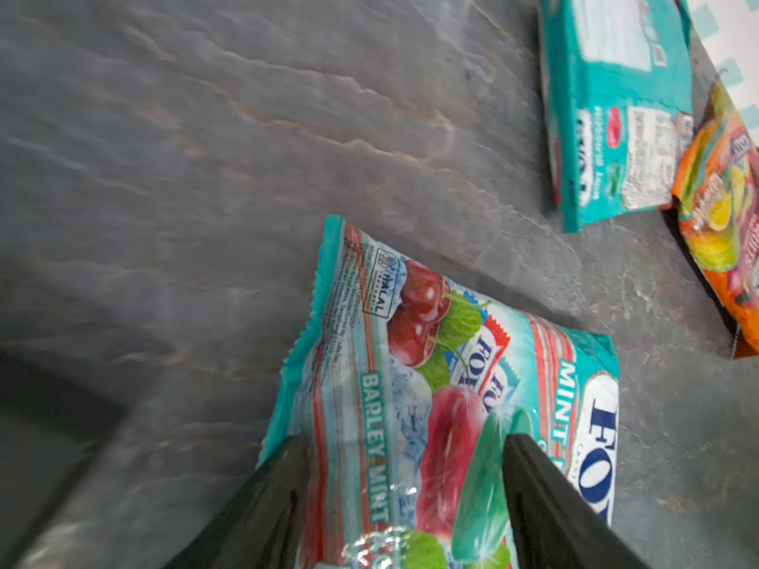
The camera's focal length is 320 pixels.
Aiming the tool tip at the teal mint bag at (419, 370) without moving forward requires 6 mm to the right and 17 mm up.
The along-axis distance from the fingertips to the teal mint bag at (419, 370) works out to 16 mm.
